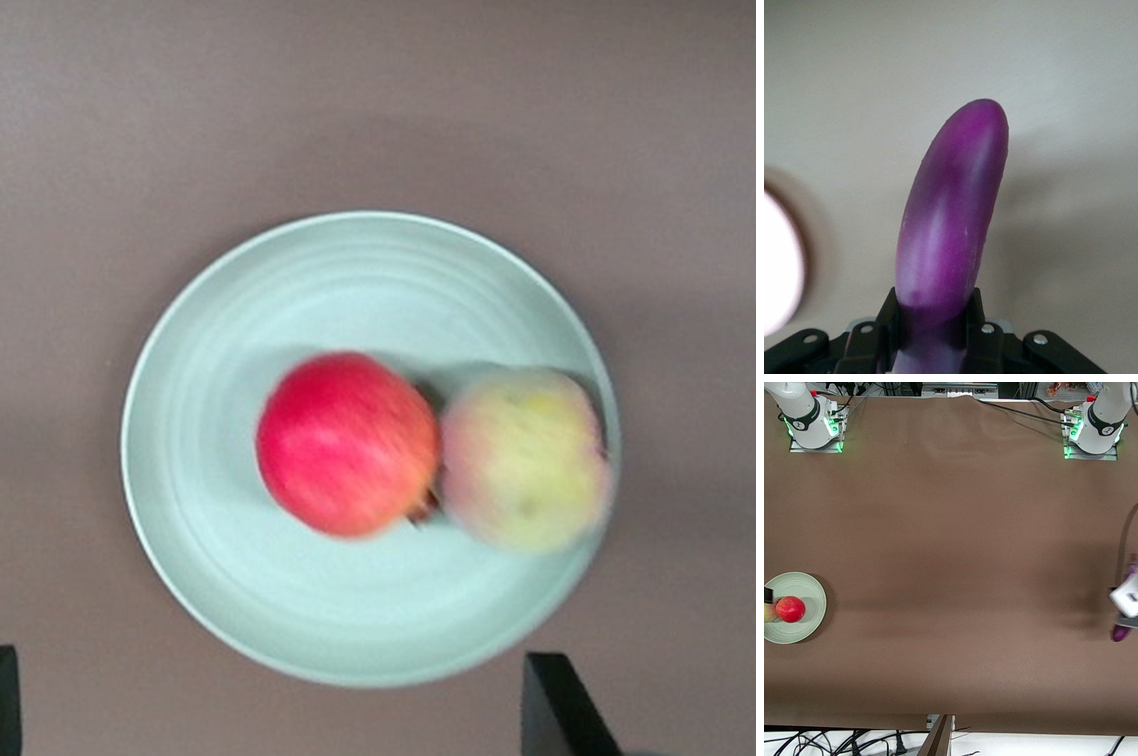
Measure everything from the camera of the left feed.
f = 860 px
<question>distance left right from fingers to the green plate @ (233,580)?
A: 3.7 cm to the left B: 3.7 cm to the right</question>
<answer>A</answer>
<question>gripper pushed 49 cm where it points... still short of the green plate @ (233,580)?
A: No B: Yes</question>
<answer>A</answer>
